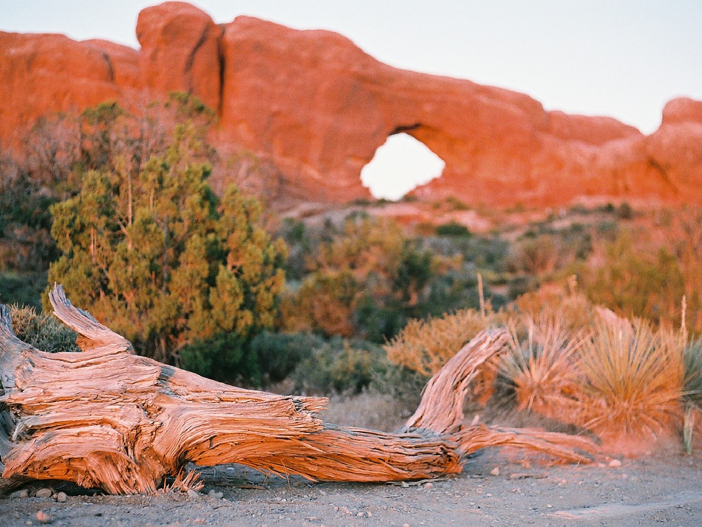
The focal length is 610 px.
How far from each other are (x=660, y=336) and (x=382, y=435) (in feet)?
13.7

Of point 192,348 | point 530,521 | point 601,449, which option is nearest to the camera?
point 530,521

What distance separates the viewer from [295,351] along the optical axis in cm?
889

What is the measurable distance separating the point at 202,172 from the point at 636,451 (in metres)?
5.82

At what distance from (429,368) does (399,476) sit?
8.78 ft

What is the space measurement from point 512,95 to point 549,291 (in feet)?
111

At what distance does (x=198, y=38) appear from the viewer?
34994mm

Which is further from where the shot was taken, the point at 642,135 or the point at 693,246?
the point at 642,135

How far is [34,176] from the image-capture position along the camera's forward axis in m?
9.58

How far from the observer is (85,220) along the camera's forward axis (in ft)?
22.8

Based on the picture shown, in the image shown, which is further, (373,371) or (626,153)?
(626,153)

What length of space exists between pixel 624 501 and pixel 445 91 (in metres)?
39.0

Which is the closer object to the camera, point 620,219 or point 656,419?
point 656,419

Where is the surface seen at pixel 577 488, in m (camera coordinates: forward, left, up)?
(4.40, -1.62, -1.61)

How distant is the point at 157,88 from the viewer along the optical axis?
33334 millimetres

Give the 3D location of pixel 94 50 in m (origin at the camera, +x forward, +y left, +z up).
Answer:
(32.71, 13.84, 11.50)

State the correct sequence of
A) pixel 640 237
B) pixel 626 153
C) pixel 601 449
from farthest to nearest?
pixel 626 153 → pixel 640 237 → pixel 601 449

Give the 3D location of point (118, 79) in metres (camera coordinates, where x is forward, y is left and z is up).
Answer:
(33.04, 12.68, 10.02)

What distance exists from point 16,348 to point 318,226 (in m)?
22.0

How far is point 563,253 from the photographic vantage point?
22135 mm

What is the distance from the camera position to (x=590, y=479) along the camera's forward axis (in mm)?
4676

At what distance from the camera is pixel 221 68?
36.6 m

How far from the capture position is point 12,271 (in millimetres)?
9045
